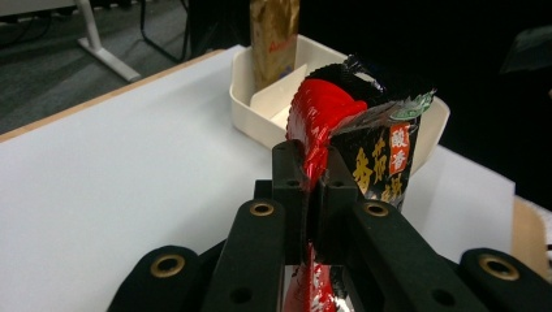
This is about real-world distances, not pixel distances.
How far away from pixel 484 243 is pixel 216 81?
411 mm

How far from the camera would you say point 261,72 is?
0.34 metres

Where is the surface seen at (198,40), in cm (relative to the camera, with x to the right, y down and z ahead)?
(-39.0, -58.7, 143.6)

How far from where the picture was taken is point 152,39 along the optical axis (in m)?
1.77

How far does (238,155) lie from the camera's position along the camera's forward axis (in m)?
0.34

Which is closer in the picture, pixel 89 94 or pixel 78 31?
pixel 89 94

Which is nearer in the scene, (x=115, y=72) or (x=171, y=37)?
(x=115, y=72)

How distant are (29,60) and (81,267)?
1712mm

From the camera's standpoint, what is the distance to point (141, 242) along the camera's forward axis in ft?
0.81

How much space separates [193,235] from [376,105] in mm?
209

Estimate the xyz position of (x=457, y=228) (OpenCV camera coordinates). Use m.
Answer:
(0.209, 0.083, 0.320)

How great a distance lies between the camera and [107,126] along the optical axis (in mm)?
336

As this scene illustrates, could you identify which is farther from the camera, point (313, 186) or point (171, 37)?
point (171, 37)

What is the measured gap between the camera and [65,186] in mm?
271

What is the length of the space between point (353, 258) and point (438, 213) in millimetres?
310

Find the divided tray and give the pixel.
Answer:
[249,98]

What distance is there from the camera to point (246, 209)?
2.87 inches

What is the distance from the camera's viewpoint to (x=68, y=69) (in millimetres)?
1425

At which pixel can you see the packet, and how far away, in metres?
(380,159), 0.148 metres
